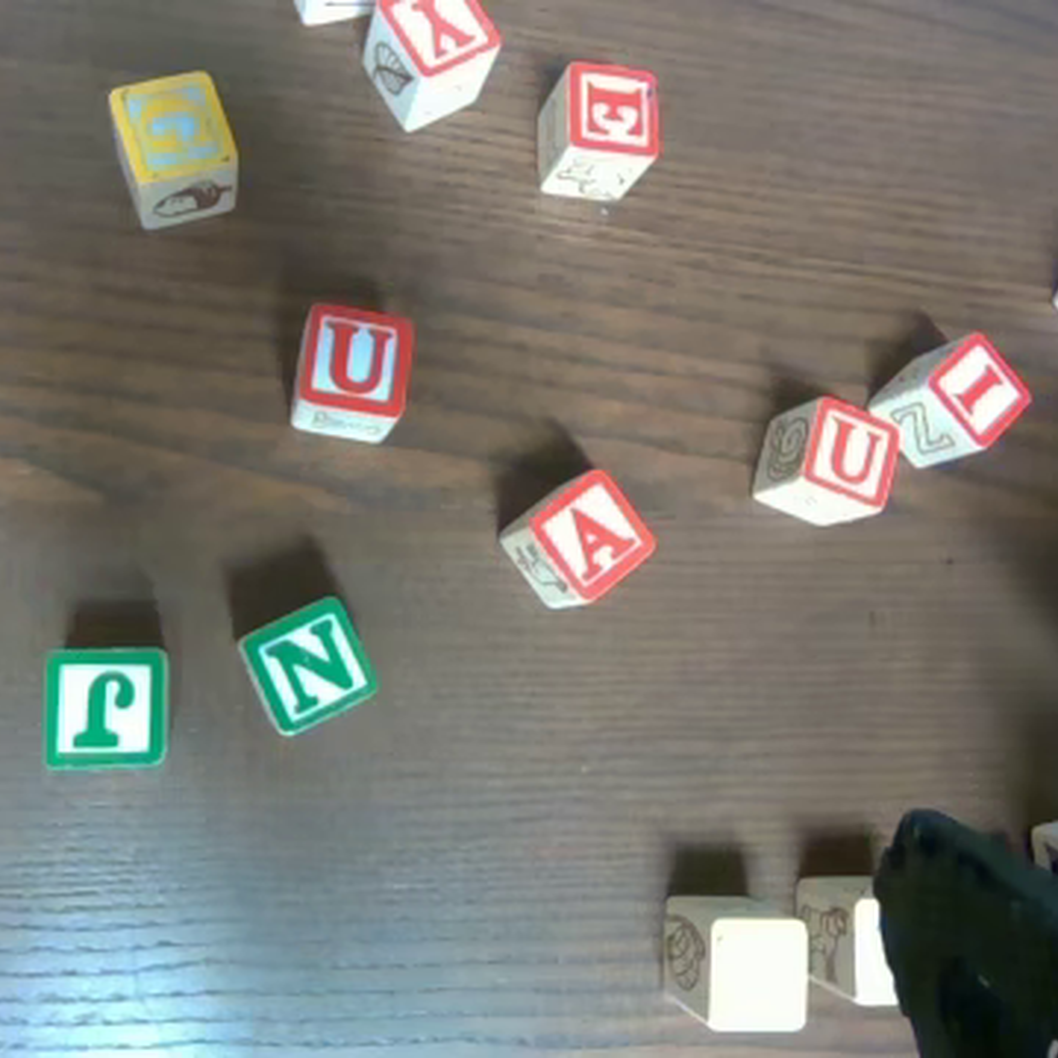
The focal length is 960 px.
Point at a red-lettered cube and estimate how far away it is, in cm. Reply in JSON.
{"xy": [580, 542], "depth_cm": 28.0}
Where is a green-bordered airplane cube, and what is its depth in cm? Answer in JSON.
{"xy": [307, 659], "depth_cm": 26.0}
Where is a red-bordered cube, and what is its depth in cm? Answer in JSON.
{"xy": [601, 121], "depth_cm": 30.2}
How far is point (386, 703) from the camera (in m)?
0.293
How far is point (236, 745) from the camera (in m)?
0.283
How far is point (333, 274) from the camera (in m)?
0.310
